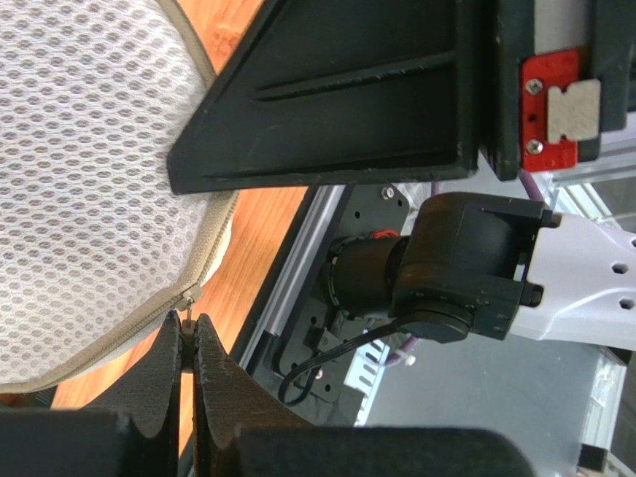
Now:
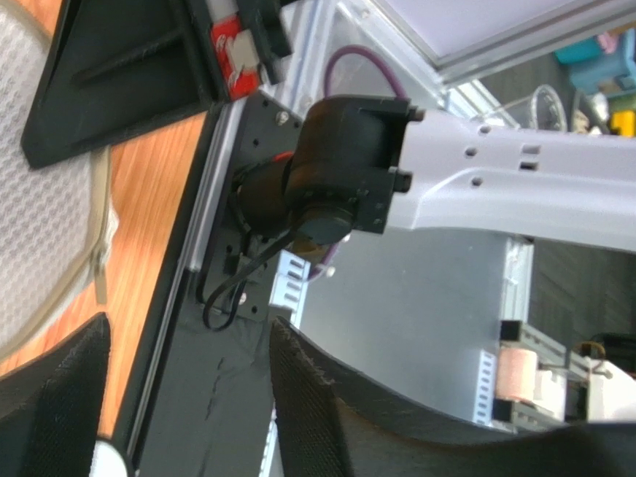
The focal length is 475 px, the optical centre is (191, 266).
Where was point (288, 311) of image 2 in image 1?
[360, 395]
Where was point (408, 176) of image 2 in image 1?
[538, 289]
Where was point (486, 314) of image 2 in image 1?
[566, 434]
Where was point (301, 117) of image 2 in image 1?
[408, 199]
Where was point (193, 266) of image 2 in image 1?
[273, 331]
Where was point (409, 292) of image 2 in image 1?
[487, 395]
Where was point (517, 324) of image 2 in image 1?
[602, 453]
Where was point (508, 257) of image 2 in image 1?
[598, 375]
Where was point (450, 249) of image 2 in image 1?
[536, 356]
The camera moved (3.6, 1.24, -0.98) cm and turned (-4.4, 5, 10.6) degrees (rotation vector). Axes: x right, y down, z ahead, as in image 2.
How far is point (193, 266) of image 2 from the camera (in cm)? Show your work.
Same point in image 1: (273, 331)
Lens distortion: small
Without the rotation = (273, 331) rotated by (4.4, -5, -10.6) degrees = (238, 282)
Shift in x = 238 − 193 = 45 px
Pixels from centre = 238 − 191 = 47 px
Depth = (focal length × move right − pixels from centre × move ahead) / shift = (475 × 3.6 − 47 × (-0.98)) / 45 = (1710 − (-46.06)) / 45 = 1756.06 / 45 = 39.0 cm
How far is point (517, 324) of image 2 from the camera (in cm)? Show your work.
Same point in image 1: (602, 453)
Lens distortion: small
Without the rotation = (602, 453) rotated by (4.4, -5, -10.6) degrees = (549, 334)
Shift in x = 549 − 517 = 32 px
Pixels from centre = 549 − 191 = 358 px
Depth = (focal length × move right − pixels from centre × move ahead) / shift = (475 × 3.6 − 358 × (-0.98)) / 32 = (1710 − (-350.84)) / 32 = 2060.84 / 32 = 64.4 cm
